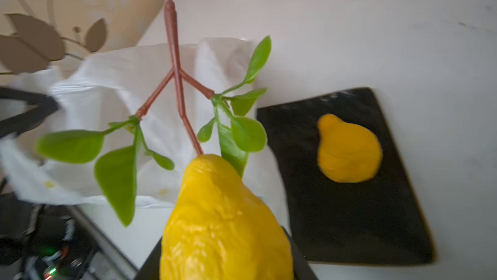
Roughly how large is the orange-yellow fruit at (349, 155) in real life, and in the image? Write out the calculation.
Physical span ≈ 6.7 cm
Endpoints: (349, 182), (350, 123)
Apparent span = √((350 − 349)² + (182 − 123)²) = 59 px
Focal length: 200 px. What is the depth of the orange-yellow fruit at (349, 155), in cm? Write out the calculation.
Distance = focal length × physical span / apparent span = 200 × 6.7 / 59 = 22.7 cm
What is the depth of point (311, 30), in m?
0.420
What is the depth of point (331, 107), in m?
0.311
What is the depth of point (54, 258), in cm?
38.3
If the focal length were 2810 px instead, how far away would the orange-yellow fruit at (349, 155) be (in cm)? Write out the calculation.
Distance = focal length × physical span / apparent span = 2810 × 6.7 / 59 = 319.1 cm
